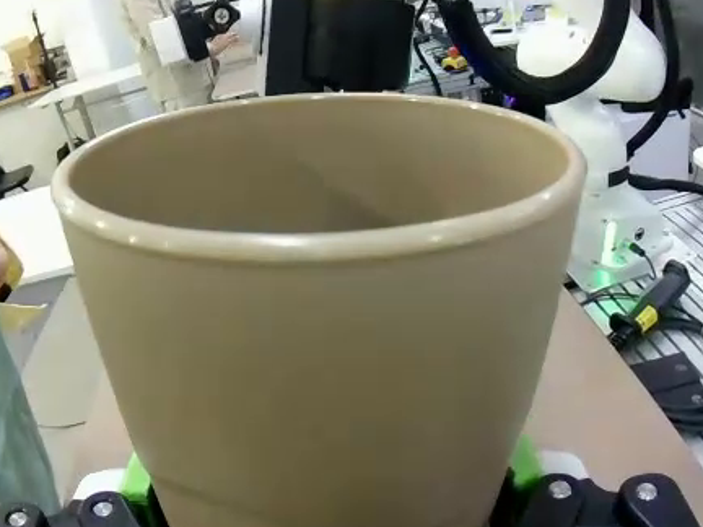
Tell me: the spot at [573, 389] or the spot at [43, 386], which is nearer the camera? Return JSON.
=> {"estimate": "spot at [573, 389]"}
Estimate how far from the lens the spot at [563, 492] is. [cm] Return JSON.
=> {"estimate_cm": 9.7}
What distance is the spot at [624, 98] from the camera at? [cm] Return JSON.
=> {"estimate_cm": 80.1}
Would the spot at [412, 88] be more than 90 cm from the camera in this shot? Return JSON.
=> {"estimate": true}
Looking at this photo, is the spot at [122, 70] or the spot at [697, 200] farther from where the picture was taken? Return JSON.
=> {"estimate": "spot at [122, 70]"}
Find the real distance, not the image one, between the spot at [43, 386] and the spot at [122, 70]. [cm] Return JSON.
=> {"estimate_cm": 204.3}
